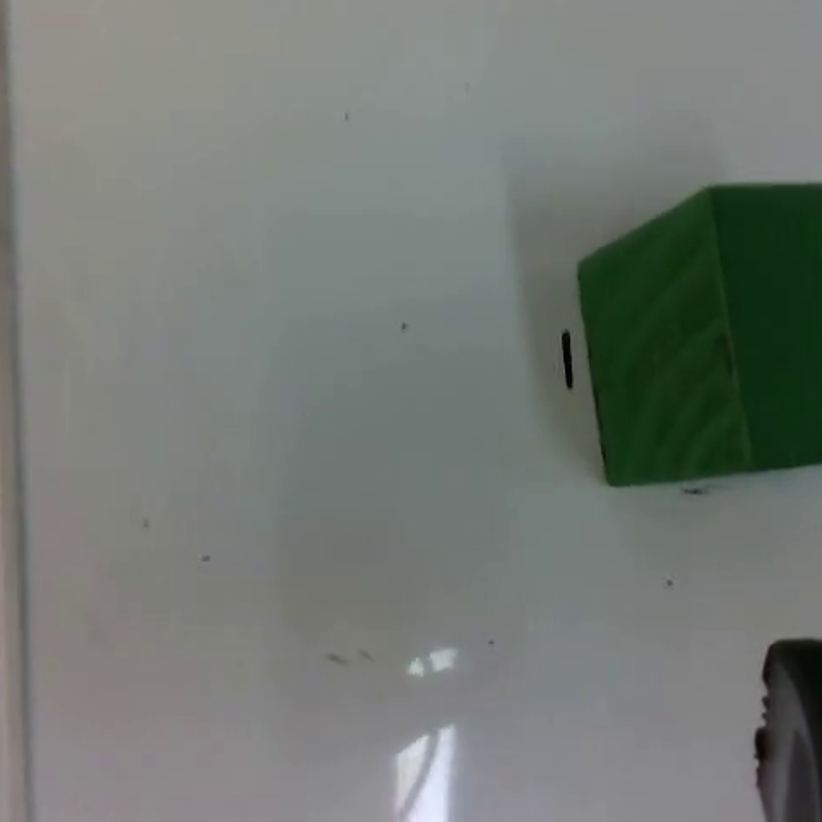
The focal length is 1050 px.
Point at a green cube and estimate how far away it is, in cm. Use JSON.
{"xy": [776, 326], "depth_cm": 16.8}
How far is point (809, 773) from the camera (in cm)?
10.0
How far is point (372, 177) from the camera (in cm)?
21.0
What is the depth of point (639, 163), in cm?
23.1
